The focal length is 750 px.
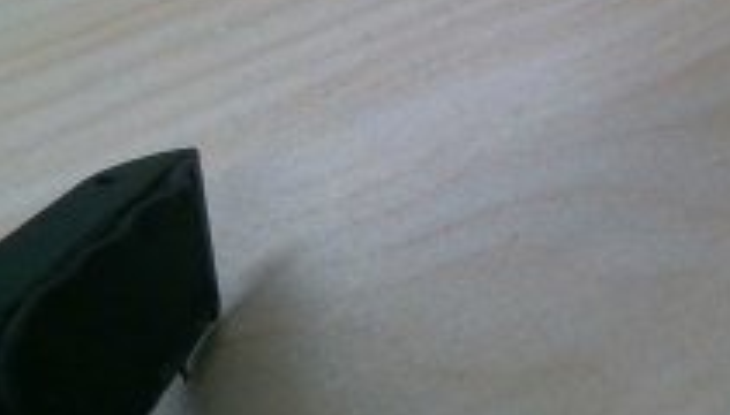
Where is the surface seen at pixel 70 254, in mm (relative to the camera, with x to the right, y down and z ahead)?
(-25, 4, 72)

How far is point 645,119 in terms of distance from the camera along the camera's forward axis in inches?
4.13

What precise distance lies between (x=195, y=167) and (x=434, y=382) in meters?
0.040

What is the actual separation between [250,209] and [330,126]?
1.7cm

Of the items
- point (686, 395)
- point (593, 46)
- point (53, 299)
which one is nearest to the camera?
point (53, 299)

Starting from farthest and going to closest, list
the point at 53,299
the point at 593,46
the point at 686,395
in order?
the point at 593,46 > the point at 686,395 > the point at 53,299

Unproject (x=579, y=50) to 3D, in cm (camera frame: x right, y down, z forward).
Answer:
(3.3, -2.4, 11.1)

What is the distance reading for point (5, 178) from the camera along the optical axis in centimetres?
12.3

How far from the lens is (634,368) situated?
0.305 ft

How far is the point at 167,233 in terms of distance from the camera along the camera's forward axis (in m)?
0.084

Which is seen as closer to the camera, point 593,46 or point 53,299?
point 53,299

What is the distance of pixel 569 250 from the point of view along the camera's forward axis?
10.0 cm

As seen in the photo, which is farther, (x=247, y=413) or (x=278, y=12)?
(x=278, y=12)

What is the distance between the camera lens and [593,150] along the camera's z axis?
0.105 m

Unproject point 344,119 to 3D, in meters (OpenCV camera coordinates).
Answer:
(-0.003, -0.013, 0.115)

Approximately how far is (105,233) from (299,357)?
36 millimetres

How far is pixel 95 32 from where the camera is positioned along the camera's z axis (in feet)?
0.429

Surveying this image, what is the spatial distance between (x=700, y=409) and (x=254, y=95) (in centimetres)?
7.8

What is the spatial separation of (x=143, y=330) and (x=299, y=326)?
28 millimetres

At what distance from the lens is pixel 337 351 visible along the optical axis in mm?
102

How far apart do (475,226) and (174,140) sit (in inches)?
1.89

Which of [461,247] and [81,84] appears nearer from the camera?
[461,247]

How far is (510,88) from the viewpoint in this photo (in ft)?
0.365
